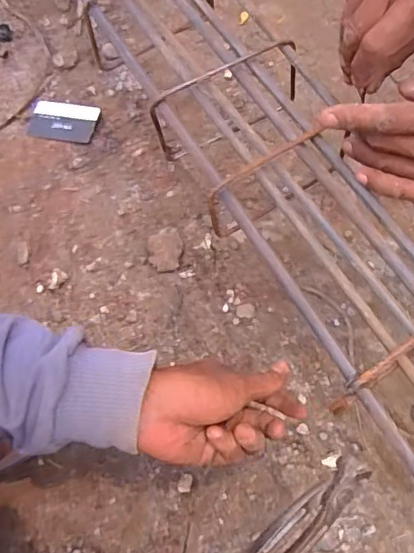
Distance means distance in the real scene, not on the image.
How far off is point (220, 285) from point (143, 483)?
0.219 meters

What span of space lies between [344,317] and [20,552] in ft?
1.287

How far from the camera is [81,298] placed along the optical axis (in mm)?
631

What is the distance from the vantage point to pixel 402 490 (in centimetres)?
51.5

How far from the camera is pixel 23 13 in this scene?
31.82 inches

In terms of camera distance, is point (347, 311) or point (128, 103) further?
point (128, 103)

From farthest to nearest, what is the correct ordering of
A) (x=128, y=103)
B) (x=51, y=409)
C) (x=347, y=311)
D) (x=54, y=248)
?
(x=128, y=103) > (x=54, y=248) > (x=347, y=311) > (x=51, y=409)

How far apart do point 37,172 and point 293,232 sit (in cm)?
33.8

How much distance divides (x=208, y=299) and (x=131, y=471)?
19.3 centimetres

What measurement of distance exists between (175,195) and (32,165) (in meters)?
0.194

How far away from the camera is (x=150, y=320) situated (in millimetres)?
607

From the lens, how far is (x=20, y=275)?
0.642m

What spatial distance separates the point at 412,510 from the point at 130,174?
1.627 ft

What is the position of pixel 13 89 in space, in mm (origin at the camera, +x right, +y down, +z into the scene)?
(-264, -261, 759)

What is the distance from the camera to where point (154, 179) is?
2.233ft

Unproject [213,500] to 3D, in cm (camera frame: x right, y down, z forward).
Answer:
(0.9, 21.7, 53.2)

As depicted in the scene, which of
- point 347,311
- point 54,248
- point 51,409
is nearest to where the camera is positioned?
point 51,409

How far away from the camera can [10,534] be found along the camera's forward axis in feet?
1.790

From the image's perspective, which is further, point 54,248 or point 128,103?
point 128,103

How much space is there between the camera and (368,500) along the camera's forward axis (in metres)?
0.514

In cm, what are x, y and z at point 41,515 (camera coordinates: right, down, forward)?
(-15.7, 22.9, 54.9)

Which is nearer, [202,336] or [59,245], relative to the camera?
[202,336]

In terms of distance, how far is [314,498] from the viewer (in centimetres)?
35.1
